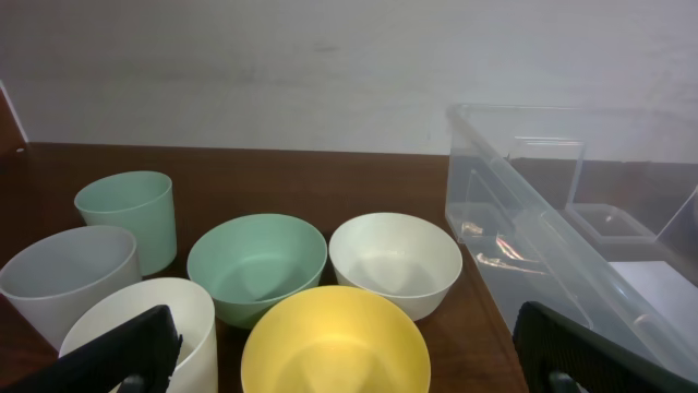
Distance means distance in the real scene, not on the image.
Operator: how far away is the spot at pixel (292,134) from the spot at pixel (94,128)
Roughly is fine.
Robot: 0.34 metres.
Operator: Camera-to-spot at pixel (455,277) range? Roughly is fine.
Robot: 0.30 metres.
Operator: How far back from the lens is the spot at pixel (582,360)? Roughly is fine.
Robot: 0.07 metres.
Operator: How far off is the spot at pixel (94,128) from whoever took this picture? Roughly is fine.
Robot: 0.60 metres.
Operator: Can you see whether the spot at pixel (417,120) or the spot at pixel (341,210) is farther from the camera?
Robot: The spot at pixel (417,120).
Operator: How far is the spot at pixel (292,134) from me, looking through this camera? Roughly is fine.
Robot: 0.61 metres.
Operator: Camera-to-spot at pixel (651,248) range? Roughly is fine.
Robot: 0.41 metres.
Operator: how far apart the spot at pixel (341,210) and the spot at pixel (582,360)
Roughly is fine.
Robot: 0.40 metres.
